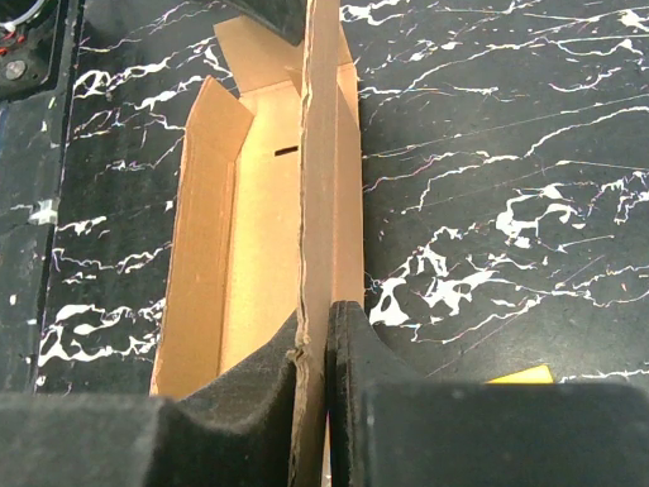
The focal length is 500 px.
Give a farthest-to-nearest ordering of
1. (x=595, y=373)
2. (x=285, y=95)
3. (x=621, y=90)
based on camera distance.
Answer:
1. (x=285, y=95)
2. (x=621, y=90)
3. (x=595, y=373)

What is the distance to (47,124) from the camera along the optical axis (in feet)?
1.415

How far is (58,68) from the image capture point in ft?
1.479

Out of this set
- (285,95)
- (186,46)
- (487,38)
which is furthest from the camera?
(186,46)

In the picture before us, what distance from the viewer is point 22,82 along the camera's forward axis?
0.449 meters

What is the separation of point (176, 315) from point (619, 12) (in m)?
0.319

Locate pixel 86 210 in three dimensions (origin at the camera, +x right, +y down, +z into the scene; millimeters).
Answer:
(-175, -24, 377)

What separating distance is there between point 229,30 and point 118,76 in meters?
0.136

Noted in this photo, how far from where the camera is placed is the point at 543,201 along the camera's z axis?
0.889 ft

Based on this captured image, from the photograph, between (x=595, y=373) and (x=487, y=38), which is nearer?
(x=595, y=373)

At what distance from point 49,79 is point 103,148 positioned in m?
0.105

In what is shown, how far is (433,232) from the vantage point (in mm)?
285

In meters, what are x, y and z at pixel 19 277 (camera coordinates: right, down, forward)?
(-0.225, 0.026, 0.378)

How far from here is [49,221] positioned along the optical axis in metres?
0.391

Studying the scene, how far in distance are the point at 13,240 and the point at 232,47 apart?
22.6 centimetres

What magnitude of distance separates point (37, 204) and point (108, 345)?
0.488 ft

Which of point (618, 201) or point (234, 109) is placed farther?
point (234, 109)

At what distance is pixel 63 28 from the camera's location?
466 mm

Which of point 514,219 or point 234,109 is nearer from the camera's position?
point 514,219

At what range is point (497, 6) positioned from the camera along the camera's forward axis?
0.327 m

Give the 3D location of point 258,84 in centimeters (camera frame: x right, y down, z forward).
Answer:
(-4.6, -11.3, 35.8)

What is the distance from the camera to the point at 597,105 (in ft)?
0.921

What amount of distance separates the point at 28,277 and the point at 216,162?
17.9 cm
